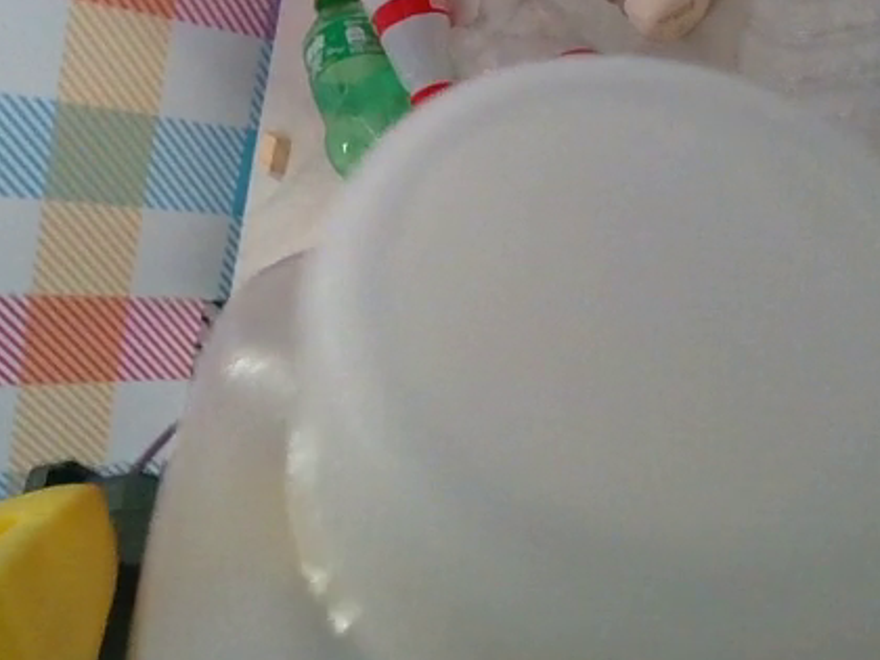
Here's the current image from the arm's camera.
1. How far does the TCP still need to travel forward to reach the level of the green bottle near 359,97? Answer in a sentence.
To be level with the green bottle near 359,97, the gripper must still advance 40 centimetres.
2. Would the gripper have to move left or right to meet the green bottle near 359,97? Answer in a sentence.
Relative to the end effector, the green bottle near 359,97 falls on the left.
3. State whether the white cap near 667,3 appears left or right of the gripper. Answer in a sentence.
With the gripper as reference, the white cap near 667,3 sits to the right.
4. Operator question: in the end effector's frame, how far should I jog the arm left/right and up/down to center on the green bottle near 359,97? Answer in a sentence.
To line the gripper up with the green bottle near 359,97 in its own frame, it should move 4 centimetres left and 8 centimetres down.
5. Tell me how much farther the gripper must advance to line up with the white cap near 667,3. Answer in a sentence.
Counting only the direction the gripper points, the white cap near 667,3 is ahead of the jaw tips by 26 centimetres.
